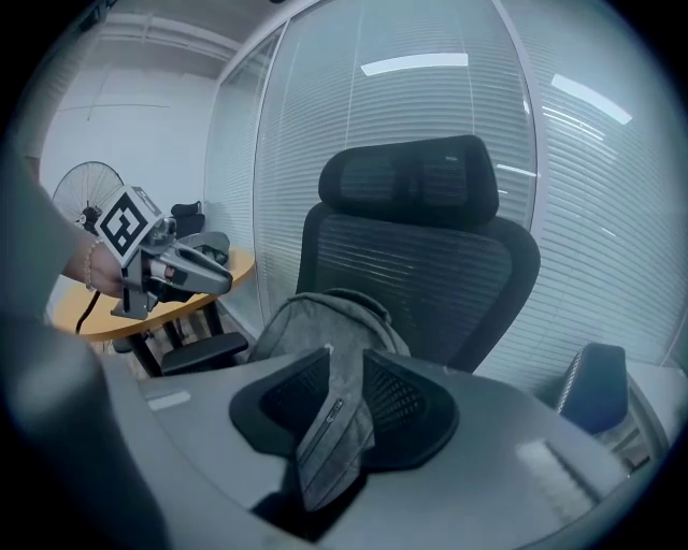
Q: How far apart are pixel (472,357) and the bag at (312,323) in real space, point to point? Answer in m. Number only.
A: 0.304
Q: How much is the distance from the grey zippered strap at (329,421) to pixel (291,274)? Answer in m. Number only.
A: 0.599
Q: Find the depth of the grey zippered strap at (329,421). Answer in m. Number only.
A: 0.224
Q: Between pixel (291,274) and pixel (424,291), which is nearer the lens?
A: pixel (424,291)
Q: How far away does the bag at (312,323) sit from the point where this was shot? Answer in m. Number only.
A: 0.319
